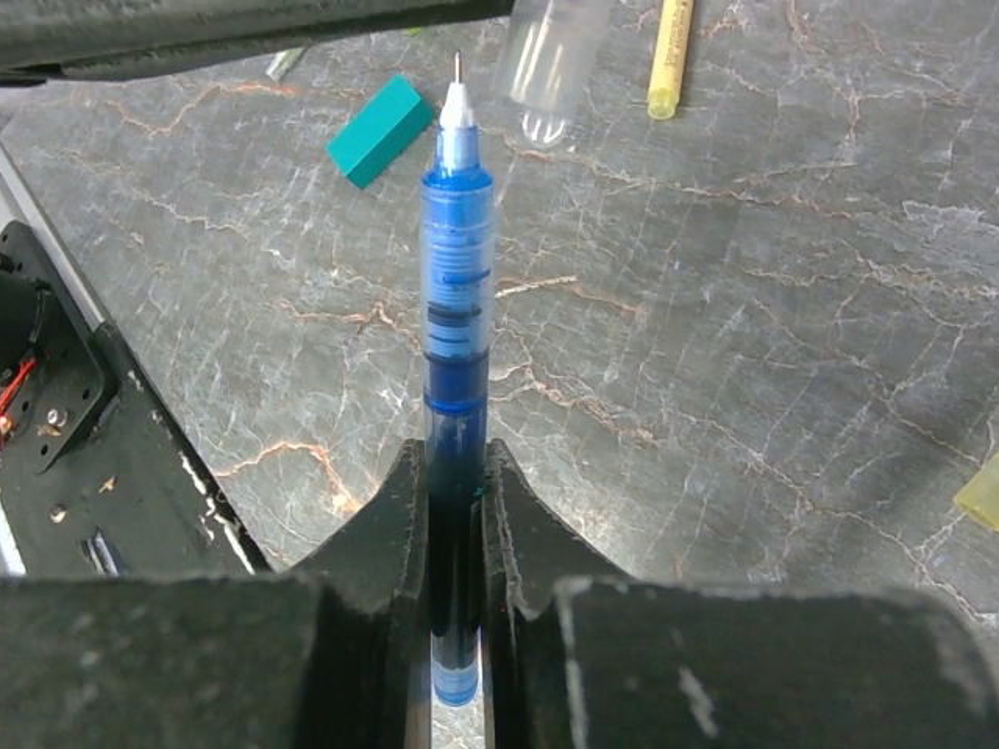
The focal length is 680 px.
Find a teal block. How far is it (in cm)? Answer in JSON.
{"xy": [394, 117], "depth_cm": 30.2}
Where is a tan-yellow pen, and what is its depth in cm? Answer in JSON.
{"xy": [675, 31], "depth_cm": 25.0}
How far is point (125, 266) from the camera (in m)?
0.40
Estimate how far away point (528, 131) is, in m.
0.28
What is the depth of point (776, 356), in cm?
21.0
